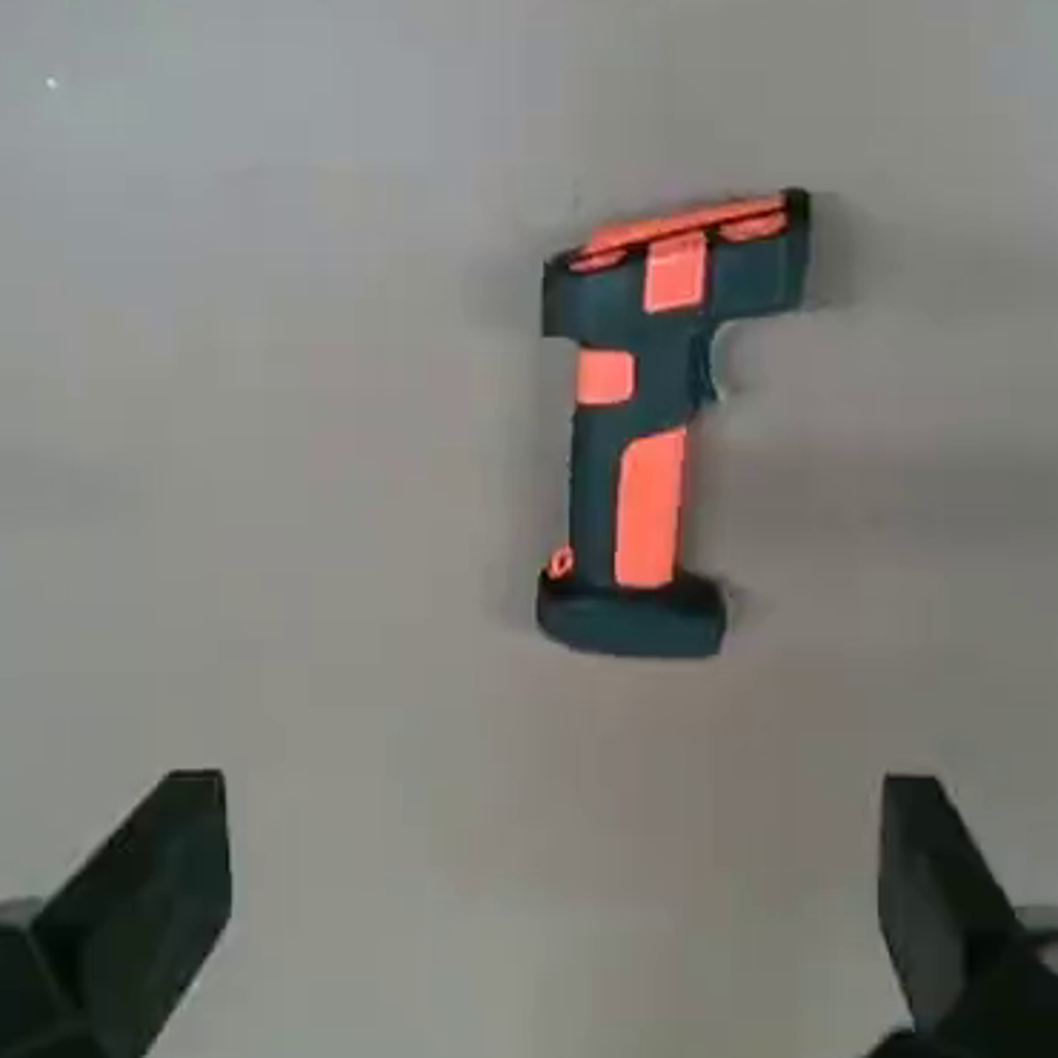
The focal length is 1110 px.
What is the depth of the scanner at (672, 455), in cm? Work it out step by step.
True size ≈ 18.3 cm
Opposite edges: (669, 656), (677, 210)
Apparent size = √((677 − 669)² + (656 − 210)²) = 446 px
Depth = focal length × true size ÷ apparent size = 1110 × 18.3 ÷ 446 = 45.5 cm
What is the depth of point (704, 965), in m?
0.519
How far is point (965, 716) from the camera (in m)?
0.488
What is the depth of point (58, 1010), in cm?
8.7
